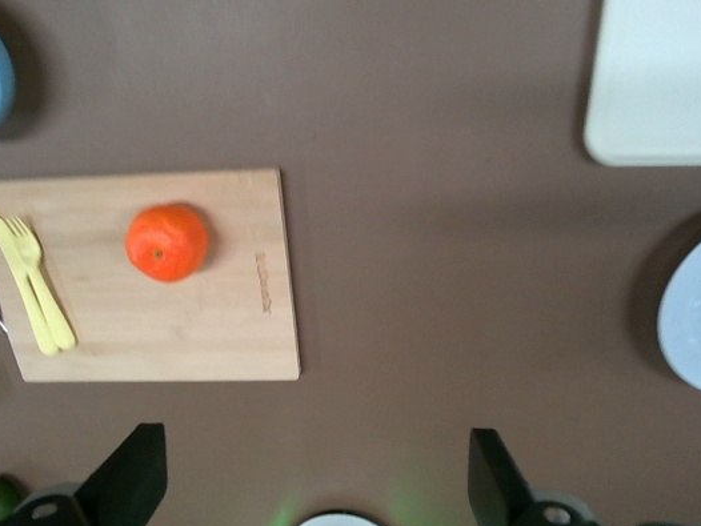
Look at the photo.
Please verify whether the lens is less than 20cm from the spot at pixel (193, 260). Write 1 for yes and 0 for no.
0
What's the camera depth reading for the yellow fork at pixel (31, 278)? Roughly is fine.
54cm.
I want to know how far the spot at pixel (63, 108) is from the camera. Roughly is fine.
50cm.
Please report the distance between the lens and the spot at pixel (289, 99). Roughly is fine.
48cm.
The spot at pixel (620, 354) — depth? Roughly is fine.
57cm.
